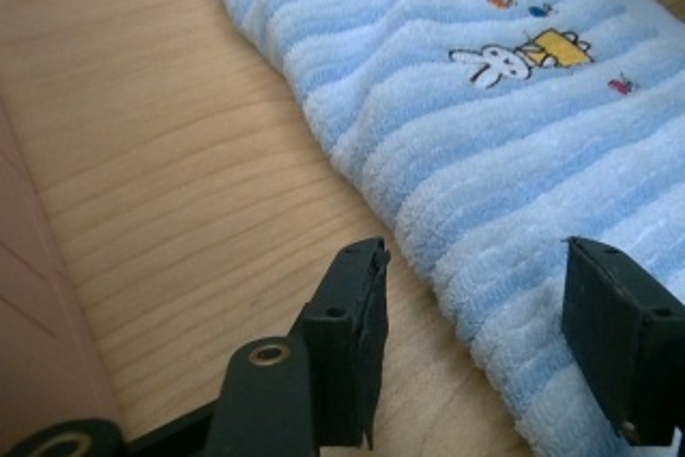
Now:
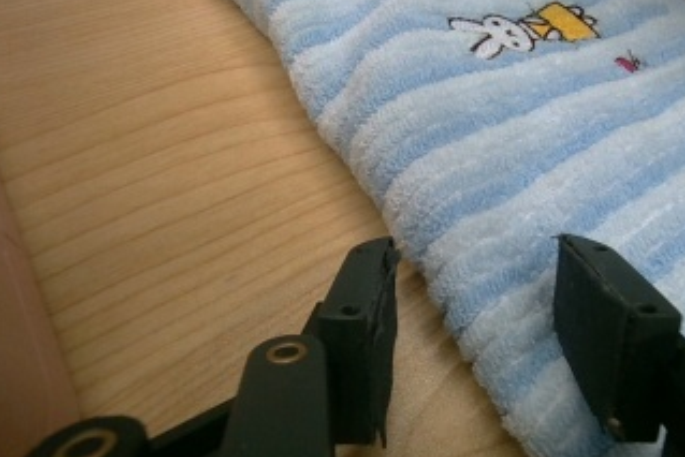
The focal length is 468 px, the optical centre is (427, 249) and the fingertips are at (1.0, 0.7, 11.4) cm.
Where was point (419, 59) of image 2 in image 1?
[422, 90]
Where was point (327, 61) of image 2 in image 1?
[339, 97]
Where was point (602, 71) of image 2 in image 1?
[595, 95]
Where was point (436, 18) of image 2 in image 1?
[438, 51]
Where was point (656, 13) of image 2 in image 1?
[646, 36]
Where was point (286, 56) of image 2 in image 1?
[301, 93]
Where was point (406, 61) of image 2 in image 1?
[410, 92]
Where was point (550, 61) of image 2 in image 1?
[546, 87]
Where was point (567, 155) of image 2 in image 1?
[564, 177]
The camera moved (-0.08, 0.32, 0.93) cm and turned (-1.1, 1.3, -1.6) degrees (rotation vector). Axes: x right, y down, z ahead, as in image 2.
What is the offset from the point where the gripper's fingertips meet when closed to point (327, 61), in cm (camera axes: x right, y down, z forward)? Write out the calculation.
Same point in image 1: (339, 97)
Lens distortion: small
Without the rotation = (339, 97) rotated by (1.1, -1.3, 1.6) degrees = (332, 84)
Parallax in y = 84 - 61 = 23 px
Pixels from centre = 84 - 249 = -165 px
Depth = (focal length · move down - pixels from centre · move ahead) / parallax = (468 · 0.32 - (-165) · 0.93) / 23 = (149.76 - (-153.45)) / 23 = 303.21 / 23 = 13.2 cm
Right of the camera = (x - centre x) · depth / focal length = (327 - 427) · 13.2 / 468 = -2.8 cm
Down from the camera = (y - centre y) · depth / focal length = (61 - 249) · 13.2 / 468 = -5.3 cm
From the fingertips = (right, down, depth) - fingertips = (-2.8, -5.3, 13.2) - (1.0, 0.7, 11.4) = (-3.8, -6.0, 1.8) cm
Would the fingertips close on that exact spot? no
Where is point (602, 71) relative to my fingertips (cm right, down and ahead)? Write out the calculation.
Same point in image 1: (595, 95)
Lens distortion: small
Without the rotation = (595, 95) rotated by (1.1, -1.3, 1.6) degrees = (588, 91)
Parallax in y = 91 - 71 = 20 px
Pixels from centre = 91 - 249 = -158 px
Depth = (focal length · move down - pixels from centre · move ahead) / parallax = (468 · 0.32 - (-158) · 0.93) / 20 = (149.76 - (-146.94)) / 20 = 296.7 / 20 = 14.8 cm
Right of the camera = (x - centre x) · depth / focal length = (602 - 427) · 14.8 / 468 = 5.5 cm
Down from the camera = (y - centre y) · depth / focal length = (71 - 249) · 14.8 / 468 = -5.6 cm
From the fingertips = (right, down, depth) - fingertips = (5.5, -5.6, 14.8) - (1.0, 0.7, 11.4) = (4.5, -6.3, 3.4) cm
Would the fingertips close on that exact spot? no
